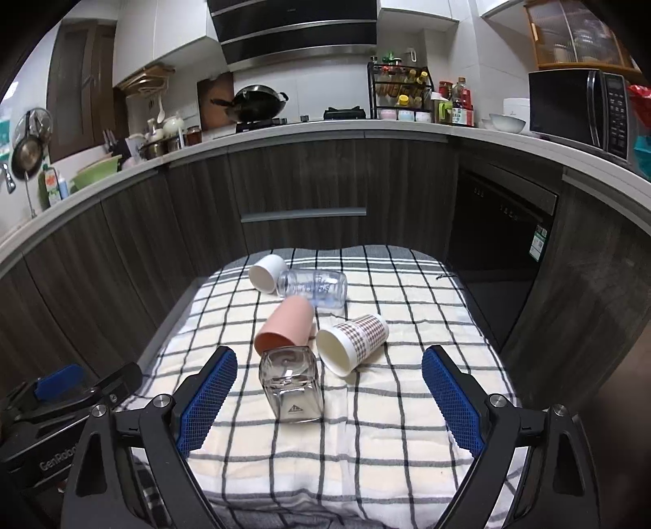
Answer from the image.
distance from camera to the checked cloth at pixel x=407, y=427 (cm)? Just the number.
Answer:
26.6
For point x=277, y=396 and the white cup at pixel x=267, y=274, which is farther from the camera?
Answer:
white cup at pixel x=267, y=274
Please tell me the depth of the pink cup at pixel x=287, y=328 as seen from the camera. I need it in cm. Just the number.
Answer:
34.3
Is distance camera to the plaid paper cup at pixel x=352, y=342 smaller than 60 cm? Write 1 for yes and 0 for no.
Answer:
1
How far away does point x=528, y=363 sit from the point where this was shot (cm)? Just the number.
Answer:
49.6
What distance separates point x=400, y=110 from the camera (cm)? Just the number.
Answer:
104.2
